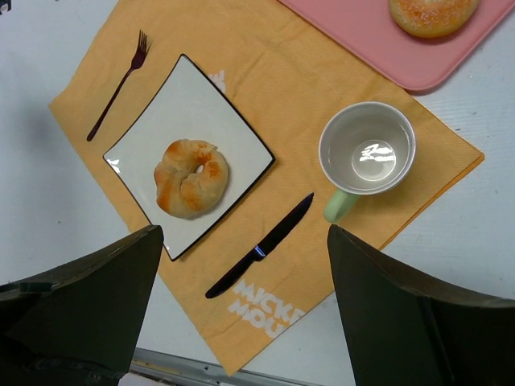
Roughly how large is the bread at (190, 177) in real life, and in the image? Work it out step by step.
Physical size ≈ 11.1 cm
Endpoints: (169, 214), (211, 144)
Size in the image = √((211 − 169)² + (214 − 144)²) = 82 px
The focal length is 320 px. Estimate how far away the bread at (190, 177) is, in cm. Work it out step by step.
Depth = focal length × physical size / size in the image = 320 × 11.1 / 82 = 43.3 cm
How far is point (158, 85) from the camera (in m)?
0.49
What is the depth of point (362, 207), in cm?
36.7
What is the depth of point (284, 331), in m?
0.41
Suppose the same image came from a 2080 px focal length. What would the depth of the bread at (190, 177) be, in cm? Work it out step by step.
Depth = focal length × physical size / size in the image = 2080 × 11.1 / 82 = 281.6 cm
